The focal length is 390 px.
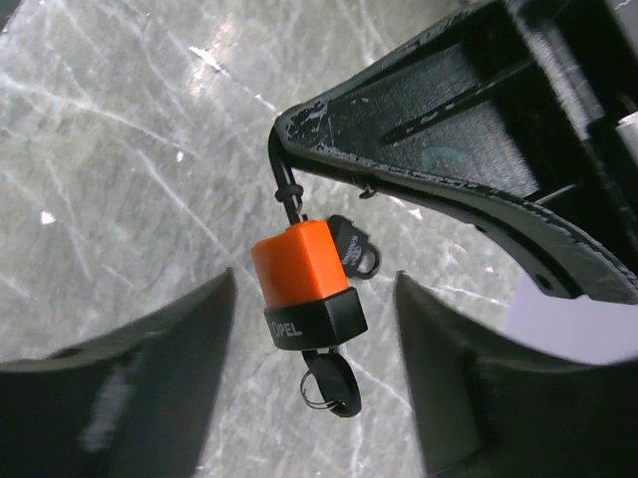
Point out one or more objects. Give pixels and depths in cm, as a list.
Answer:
- padlock (299, 279): 13.2 cm

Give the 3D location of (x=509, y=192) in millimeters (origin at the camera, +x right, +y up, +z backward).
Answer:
(59, 14, -125)

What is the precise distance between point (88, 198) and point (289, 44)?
226 mm

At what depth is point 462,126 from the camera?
0.415 feet

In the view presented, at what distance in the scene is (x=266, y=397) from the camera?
1.328 feet

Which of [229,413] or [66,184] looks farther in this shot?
[229,413]

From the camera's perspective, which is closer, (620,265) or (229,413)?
(620,265)

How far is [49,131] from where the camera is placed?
275mm

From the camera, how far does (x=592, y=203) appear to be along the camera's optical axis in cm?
11.5

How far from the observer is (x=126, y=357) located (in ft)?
0.244

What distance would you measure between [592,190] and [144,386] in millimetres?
128

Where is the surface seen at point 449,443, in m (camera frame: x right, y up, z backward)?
(0.026, -0.044, -0.082)

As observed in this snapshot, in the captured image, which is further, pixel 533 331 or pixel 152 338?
pixel 533 331

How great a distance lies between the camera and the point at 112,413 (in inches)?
2.66

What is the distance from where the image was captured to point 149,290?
0.326 meters

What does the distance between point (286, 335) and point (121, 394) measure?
0.072 m

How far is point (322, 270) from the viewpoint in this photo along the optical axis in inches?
5.11

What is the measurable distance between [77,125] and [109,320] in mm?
151
